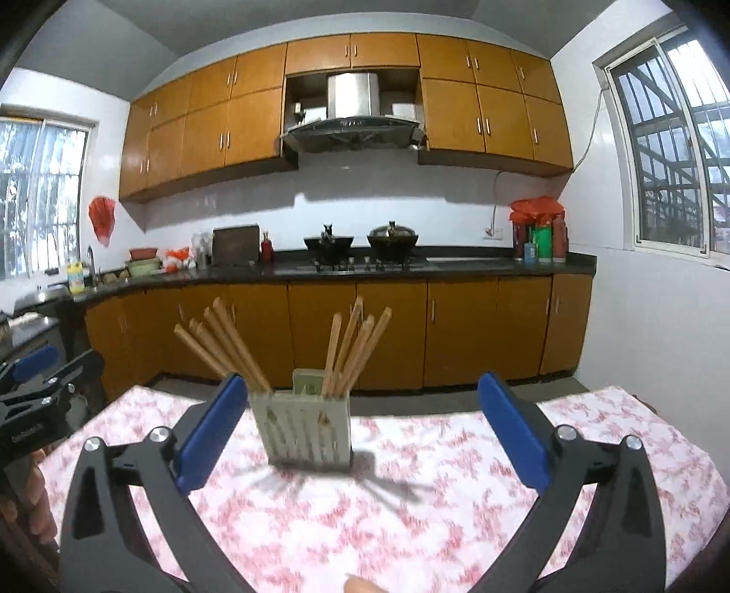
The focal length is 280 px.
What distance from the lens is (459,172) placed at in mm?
1852

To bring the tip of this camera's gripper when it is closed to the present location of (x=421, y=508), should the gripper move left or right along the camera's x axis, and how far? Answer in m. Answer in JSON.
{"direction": "right", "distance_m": 0.074}

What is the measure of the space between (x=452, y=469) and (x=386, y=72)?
2.09 meters

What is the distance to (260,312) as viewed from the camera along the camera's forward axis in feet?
5.07

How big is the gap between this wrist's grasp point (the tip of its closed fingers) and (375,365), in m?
1.50

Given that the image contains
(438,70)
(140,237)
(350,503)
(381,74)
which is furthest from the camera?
(140,237)

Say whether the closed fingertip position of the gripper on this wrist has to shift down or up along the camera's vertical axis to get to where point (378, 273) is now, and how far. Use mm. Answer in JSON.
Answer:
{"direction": "up", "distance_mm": 162}

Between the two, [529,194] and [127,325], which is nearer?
[127,325]

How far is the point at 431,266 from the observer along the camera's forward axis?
5.142ft

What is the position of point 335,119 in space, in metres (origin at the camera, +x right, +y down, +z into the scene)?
(-0.165, -1.039, 1.394)

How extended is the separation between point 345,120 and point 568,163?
5.148 feet

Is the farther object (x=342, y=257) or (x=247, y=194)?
(x=247, y=194)

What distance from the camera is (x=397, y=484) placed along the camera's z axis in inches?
13.01

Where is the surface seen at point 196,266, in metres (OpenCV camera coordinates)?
(-1.372, -0.258, 2.007)

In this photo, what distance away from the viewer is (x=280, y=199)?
1962 mm

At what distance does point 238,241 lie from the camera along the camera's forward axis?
6.521 ft

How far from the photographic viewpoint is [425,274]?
145.6 centimetres

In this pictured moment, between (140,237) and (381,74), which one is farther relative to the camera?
(140,237)

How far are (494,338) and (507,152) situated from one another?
3.887ft

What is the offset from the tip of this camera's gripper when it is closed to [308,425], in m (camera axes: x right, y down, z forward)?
(-0.073, 0.130, 0.206)

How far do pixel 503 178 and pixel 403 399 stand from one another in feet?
5.78

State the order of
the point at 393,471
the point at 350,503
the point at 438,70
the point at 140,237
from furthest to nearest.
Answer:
the point at 140,237, the point at 438,70, the point at 393,471, the point at 350,503

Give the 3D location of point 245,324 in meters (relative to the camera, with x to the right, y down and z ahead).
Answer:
(-0.701, 0.161, 1.566)

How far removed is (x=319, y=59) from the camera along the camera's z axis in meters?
1.37

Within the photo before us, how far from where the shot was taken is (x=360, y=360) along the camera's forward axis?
295 millimetres

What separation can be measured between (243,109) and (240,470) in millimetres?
2012

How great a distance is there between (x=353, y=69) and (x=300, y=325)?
66.65 inches
